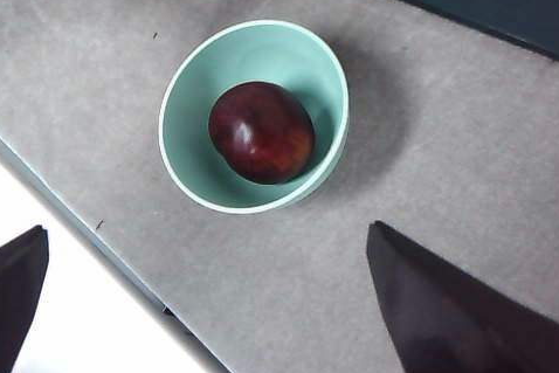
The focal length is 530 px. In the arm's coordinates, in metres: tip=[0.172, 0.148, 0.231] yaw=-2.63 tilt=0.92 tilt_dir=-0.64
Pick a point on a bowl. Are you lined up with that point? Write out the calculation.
Bowl: pixel (205, 75)
Where the gripper would land if lowered straight down: (387, 314)
Error right in the image ≈ -0.089 m
Error up in the image ≈ 0.151 m
Image right, in the arm's axes = (cos(yaw), sin(yaw)) = (cos(-2.63), sin(-2.63)) = (-0.872, -0.490)
Image up, in the arm's axes = (-sin(yaw), cos(yaw)) = (0.490, -0.872)
Move = error right · image right + error up · image up = -0.089 · (-0.872, -0.490) + 0.151 · (0.490, -0.872) = (0.152, -0.088) m
Goal = tip + move = (0.172, 0.148) + (0.152, -0.088) = (0.324, 0.060) m
Distance to move = √(0.152² + (-0.088)²) = 0.176 m
Lined up (within 0.02 m)? 0.176 ≥ 0.02, so no
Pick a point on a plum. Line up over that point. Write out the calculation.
Plum: pixel (261, 131)
Where the gripper would land if lowered straight down: (387, 314)
Error right in the image ≈ -0.045 m
Error up in the image ≈ 0.094 m
Image right, in the arm's axes = (cos(yaw), sin(yaw)) = (cos(-2.63), sin(-2.63)) = (-0.872, -0.490)
Image up, in the arm's axes = (-sin(yaw), cos(yaw)) = (0.490, -0.872)
Move = error right · image right + error up · image up = -0.045 · (-0.872, -0.490) + 0.094 · (0.490, -0.872) = (0.085, -0.060) m
Goal = tip + move = (0.172, 0.148) + (0.085, -0.060) = (0.257, 0.088) m
Distance to move = √(0.085² + (-0.060)²) = 0.104 m
Lined up before the move (within 0.02 m)? 0.104 ≥ 0.02, so no
